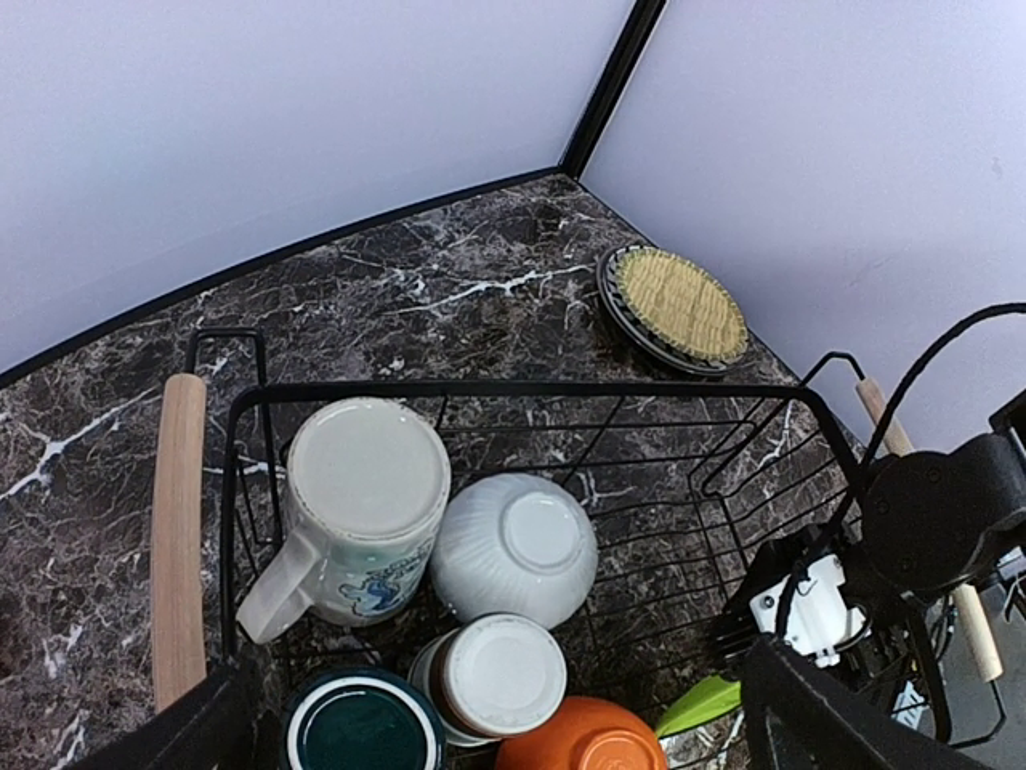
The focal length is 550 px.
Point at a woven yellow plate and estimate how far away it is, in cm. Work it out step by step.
Pixel: (675, 297)
Endpoints: (623, 260), (744, 350)
Apparent size = √((744 - 623)² + (350 - 260)²) = 151 px
True size ≈ 17.7 cm
Depth = focal length · true size / apparent size = 550 · 17.7 / 151 = 64.5 cm
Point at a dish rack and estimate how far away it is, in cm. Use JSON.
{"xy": [685, 472], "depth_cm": 51.3}
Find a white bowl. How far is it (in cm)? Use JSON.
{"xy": [515, 546], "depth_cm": 32.0}
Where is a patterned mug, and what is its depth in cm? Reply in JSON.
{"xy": [369, 466], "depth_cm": 23.9}
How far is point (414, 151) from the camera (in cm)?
59.3
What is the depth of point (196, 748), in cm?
6.1
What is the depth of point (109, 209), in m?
0.36
